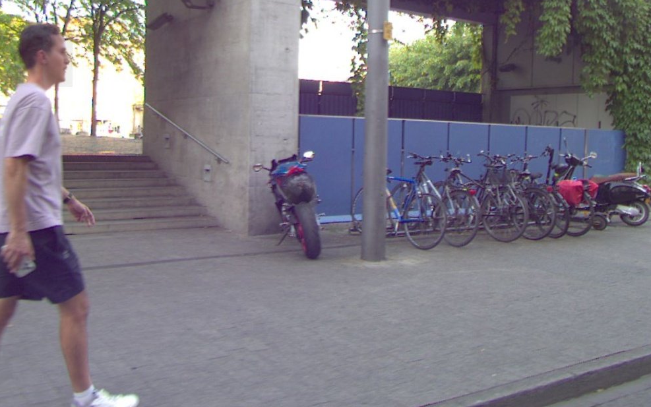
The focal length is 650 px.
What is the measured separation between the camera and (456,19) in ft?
61.5

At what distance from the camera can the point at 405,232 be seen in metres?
8.49

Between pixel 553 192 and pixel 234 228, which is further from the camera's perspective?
pixel 553 192

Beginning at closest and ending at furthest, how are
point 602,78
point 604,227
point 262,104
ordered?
point 262,104
point 604,227
point 602,78

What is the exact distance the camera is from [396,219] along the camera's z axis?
28.2 feet

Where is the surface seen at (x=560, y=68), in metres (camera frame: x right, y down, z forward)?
(5.40, -3.02, 15.26)

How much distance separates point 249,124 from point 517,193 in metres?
3.70

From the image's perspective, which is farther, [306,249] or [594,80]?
[594,80]

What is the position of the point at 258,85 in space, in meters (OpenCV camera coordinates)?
(-0.90, -1.52, 8.58)

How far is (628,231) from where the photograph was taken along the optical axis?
10.2m

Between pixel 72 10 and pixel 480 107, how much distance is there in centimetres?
2876

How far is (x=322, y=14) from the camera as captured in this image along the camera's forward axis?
81.5 ft

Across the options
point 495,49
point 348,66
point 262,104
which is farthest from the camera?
point 495,49

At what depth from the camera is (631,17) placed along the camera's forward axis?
528 inches

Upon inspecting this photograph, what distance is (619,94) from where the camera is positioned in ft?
45.5

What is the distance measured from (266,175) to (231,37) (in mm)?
2063

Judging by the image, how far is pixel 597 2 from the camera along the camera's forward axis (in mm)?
12706

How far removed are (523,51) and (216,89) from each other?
379 inches

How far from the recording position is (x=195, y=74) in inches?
382

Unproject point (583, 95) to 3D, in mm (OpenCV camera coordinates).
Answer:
(5819, -2381, 15082)

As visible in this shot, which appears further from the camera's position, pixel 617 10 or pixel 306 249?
pixel 617 10

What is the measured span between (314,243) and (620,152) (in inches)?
368

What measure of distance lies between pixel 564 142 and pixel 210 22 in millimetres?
7465
